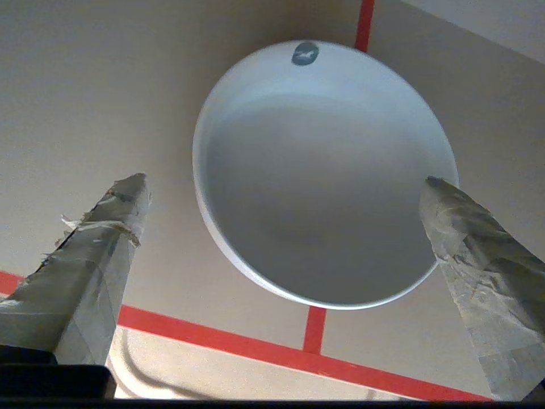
The spot at x=101, y=295 appears at a camera distance of 8.6 cm.
When the spot at x=541, y=328 and the spot at x=488, y=41 are compared by camera distance, the farther is the spot at x=488, y=41.
Looking through the camera, the spot at x=530, y=93 is about 28.3 cm away.
The spot at x=31, y=165 has a depth from the camera of 16.8 cm.
The distance between the lens and the spot at x=412, y=93 is 17.8 cm.
